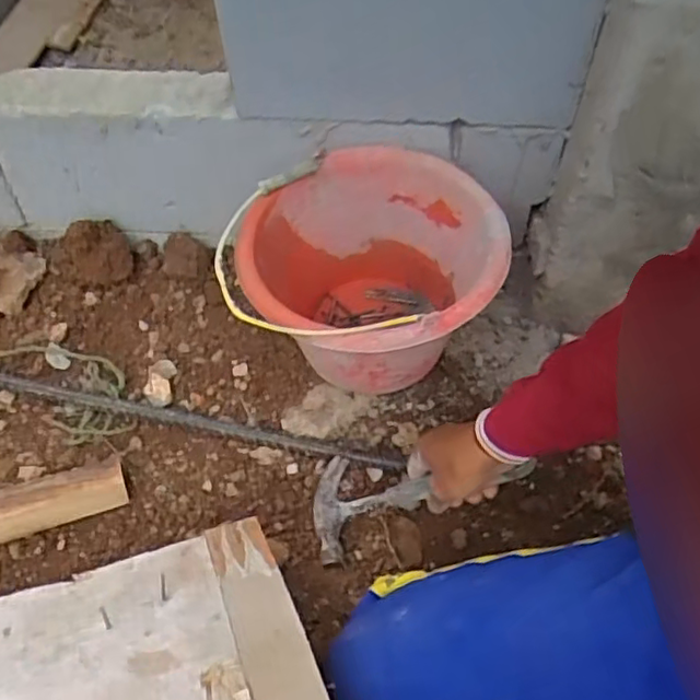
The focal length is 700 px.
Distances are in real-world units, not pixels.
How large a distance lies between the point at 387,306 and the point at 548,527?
1.167ft

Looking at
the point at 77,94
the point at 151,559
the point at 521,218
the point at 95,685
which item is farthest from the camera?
the point at 521,218

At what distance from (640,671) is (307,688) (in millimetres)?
238

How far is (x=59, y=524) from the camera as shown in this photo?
0.751 m

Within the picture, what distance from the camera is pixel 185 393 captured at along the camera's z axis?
903 mm

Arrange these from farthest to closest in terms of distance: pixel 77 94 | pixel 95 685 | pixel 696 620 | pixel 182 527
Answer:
pixel 77 94, pixel 182 527, pixel 95 685, pixel 696 620

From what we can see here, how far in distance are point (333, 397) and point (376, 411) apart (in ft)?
0.193

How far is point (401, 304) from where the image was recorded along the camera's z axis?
0.974m

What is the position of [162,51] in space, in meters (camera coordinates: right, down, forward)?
(-0.498, -0.792, 1.854)

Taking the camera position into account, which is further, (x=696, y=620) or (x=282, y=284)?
(x=282, y=284)

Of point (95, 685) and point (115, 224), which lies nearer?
point (95, 685)

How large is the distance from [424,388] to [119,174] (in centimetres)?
50.3

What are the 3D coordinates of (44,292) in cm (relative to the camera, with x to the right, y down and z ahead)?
(-44.8, -8.4, 102.4)

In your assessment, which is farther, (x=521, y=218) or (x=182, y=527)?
(x=521, y=218)

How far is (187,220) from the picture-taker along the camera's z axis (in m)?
1.026

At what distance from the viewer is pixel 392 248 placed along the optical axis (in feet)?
3.137

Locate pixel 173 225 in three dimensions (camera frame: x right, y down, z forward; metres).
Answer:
(-0.261, -0.184, 1.032)

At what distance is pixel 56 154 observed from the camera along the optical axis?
3.014ft

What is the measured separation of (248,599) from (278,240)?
1.430 ft

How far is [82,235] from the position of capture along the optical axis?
947 millimetres

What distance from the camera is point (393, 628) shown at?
1.900 feet

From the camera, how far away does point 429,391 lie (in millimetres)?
909

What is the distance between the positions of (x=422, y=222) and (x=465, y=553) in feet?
1.371
